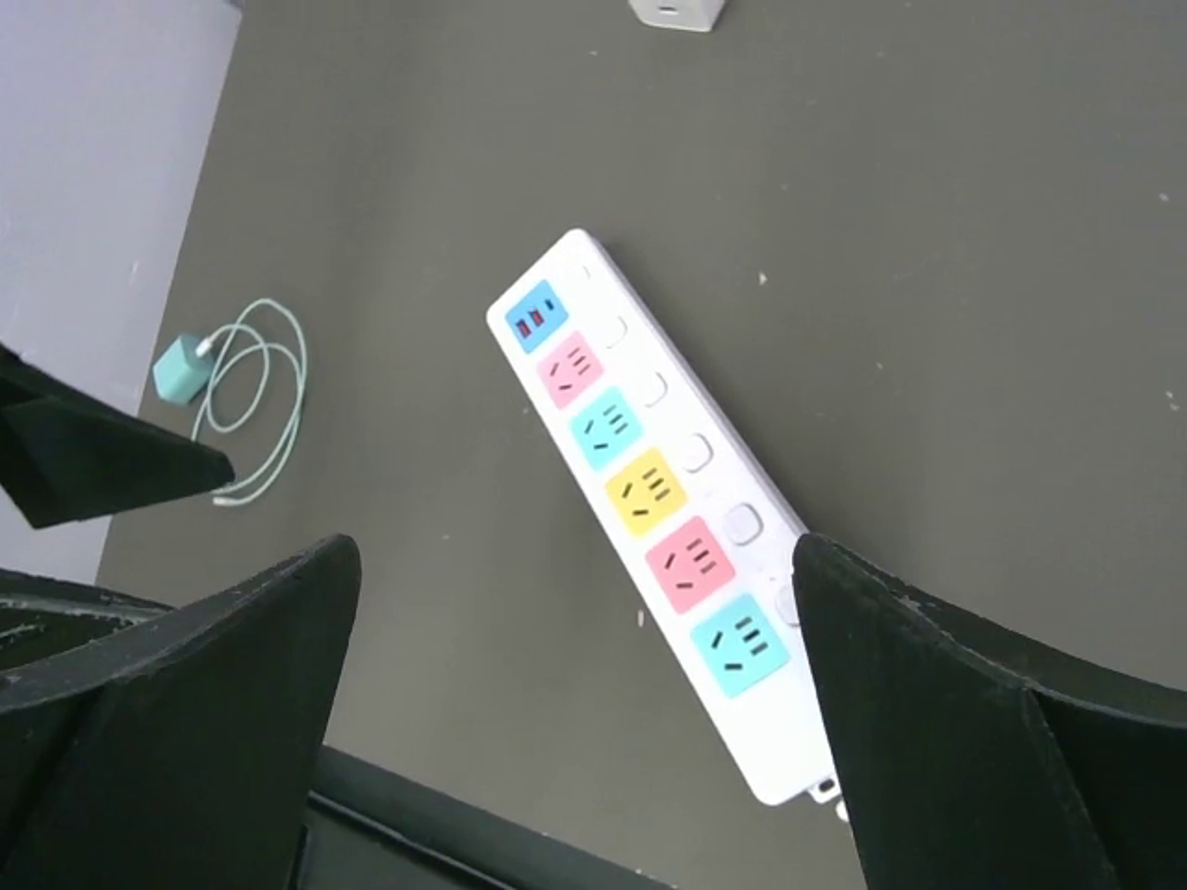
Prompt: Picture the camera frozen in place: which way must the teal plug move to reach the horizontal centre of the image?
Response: right

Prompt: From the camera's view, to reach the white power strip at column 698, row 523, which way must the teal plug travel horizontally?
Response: right

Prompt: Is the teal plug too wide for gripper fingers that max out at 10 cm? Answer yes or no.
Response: no

